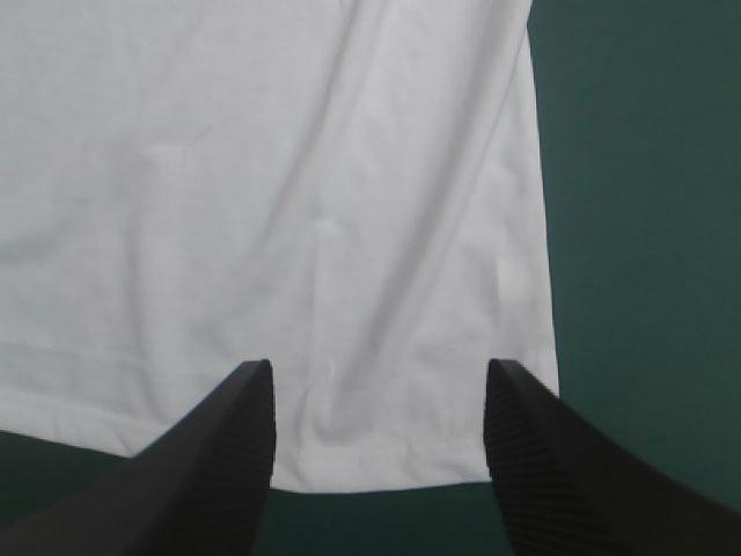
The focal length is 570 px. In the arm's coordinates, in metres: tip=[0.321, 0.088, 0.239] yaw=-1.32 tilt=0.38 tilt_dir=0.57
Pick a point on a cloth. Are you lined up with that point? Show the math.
Cloth: at (233, 174)
Where the gripper would land: (410, 315)
Offset right in the image ≈ -0.088 m
Offset up in the image ≈ 0.067 m
Image right, in the arm's axes = (cos(yaw), sin(yaw)) = (cos(-1.32), sin(-1.32)) = (0.248, -0.969)
Image up, in the arm's axes = (-sin(yaw), cos(yaw)) = (0.969, 0.248)
Move = offset right × image right + offset up × image up = -0.088 × (0.248, -0.969) + 0.067 × (0.969, 0.248) = (0.043, 0.102) m
New position = tip + move = (0.321, 0.088) + (0.043, 0.102) = (0.364, 0.190) m
Length of the move = √(0.043² + 0.102²) = 0.111 m
Lined up (within 0.02 m)? 0.111 ≥ 0.02, so no
